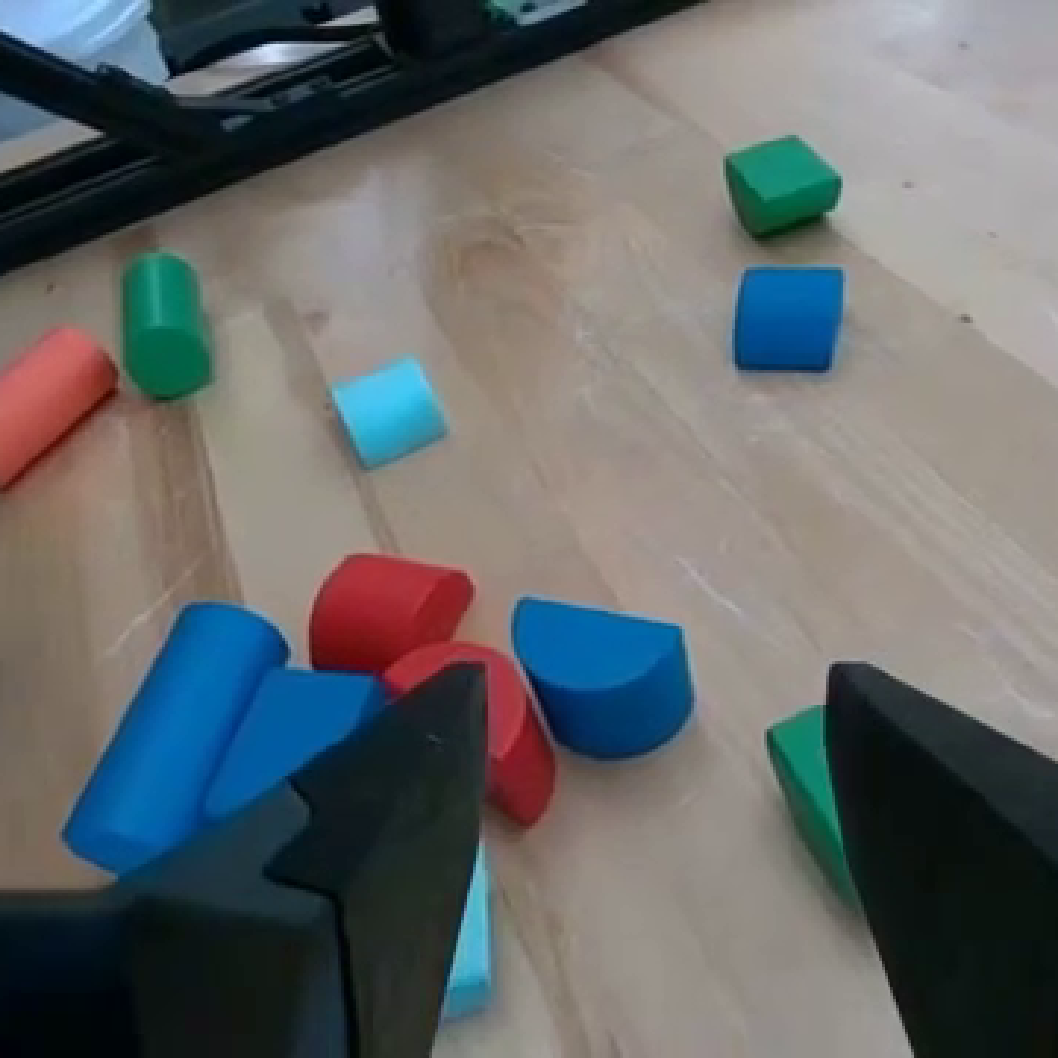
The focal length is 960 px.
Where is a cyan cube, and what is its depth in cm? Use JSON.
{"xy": [389, 412], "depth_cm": 30.3}
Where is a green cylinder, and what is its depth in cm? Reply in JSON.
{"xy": [163, 324], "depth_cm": 34.1}
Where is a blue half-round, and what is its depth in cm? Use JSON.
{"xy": [606, 674], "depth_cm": 20.0}
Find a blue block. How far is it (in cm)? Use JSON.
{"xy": [789, 312], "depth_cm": 28.9}
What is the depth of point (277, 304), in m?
0.390
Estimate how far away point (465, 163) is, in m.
0.440
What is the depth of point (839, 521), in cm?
25.4
